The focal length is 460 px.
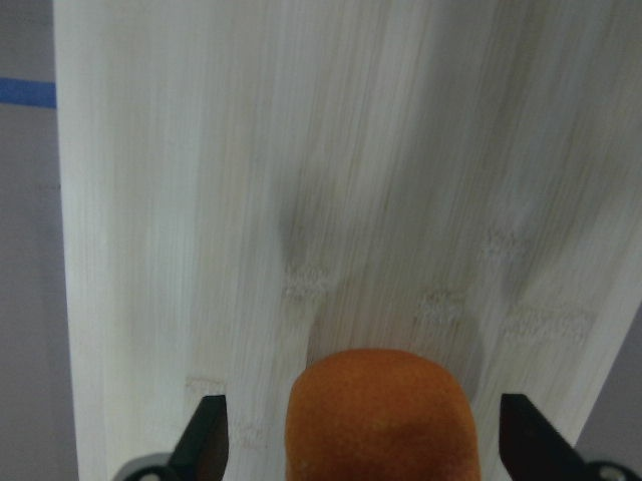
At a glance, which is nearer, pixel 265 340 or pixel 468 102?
pixel 468 102

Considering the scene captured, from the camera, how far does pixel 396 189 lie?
0.526ft

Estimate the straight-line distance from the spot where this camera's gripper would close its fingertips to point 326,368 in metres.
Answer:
0.018

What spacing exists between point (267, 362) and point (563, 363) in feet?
0.396

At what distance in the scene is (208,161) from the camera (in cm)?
15.8

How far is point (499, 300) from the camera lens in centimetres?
17.7

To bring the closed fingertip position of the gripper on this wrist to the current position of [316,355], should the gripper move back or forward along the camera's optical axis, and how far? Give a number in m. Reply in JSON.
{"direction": "forward", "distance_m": 0.028}

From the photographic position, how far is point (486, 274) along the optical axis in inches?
6.80

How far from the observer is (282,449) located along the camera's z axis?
210 millimetres

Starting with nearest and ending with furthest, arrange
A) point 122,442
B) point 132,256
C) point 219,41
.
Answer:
1. point 219,41
2. point 132,256
3. point 122,442

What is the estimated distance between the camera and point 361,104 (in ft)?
0.491

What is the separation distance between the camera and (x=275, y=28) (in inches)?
5.57

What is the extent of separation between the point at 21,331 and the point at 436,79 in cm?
19.4

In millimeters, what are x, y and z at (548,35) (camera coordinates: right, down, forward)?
(68, -62, 141)

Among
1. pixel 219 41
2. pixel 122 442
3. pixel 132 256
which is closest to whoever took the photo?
pixel 219 41

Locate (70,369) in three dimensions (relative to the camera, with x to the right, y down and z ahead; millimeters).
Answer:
(-111, 57, 202)

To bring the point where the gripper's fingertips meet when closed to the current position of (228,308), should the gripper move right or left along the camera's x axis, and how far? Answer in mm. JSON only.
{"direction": "left", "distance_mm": 50}

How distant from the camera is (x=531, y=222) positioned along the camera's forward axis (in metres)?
0.165

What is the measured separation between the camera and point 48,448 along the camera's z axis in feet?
0.736

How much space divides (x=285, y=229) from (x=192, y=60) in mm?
63

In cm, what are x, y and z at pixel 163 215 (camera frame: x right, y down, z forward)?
(-5.8, -0.8, 16.6)

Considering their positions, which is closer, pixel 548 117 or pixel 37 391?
pixel 548 117

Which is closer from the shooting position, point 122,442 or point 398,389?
point 398,389

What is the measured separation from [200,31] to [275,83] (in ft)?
0.089

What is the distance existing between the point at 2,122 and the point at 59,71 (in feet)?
0.108

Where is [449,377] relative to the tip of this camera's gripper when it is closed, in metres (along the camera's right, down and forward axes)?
(0.036, -0.006, 0.016)

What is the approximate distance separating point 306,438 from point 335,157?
9.3 cm
